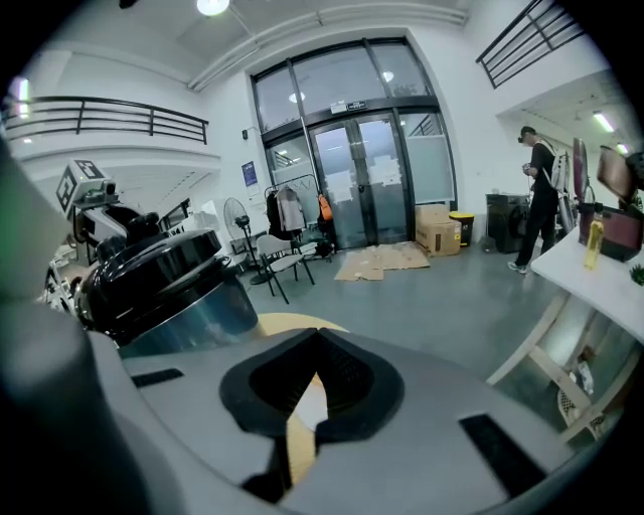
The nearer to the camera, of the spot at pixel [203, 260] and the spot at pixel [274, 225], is the spot at pixel [203, 260].
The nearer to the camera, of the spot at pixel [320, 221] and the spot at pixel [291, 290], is the spot at pixel [291, 290].
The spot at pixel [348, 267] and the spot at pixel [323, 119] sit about 2.68 m from each other.
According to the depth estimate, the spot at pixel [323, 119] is 2.22 m from the camera.
